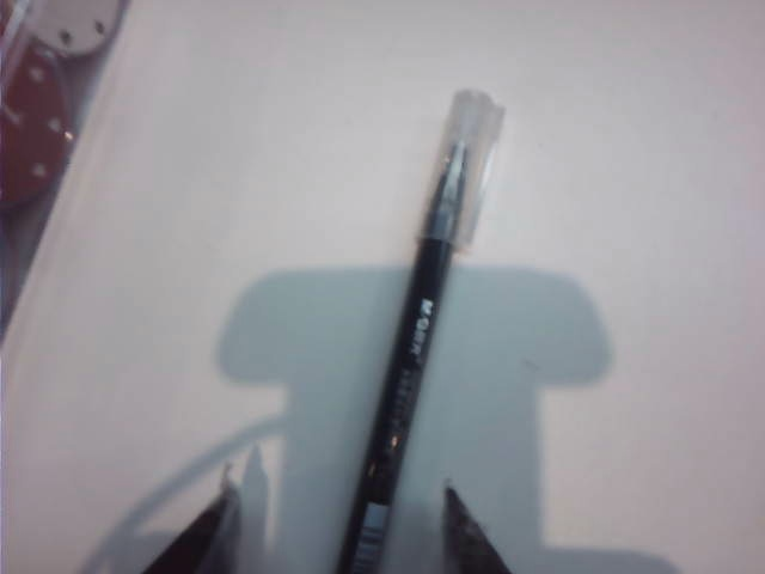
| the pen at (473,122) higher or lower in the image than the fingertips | higher |
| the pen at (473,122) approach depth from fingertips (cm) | 6.9 |
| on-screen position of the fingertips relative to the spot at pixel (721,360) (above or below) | below |
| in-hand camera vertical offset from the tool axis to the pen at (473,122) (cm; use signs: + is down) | -4.7 |
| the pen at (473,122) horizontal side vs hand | right |
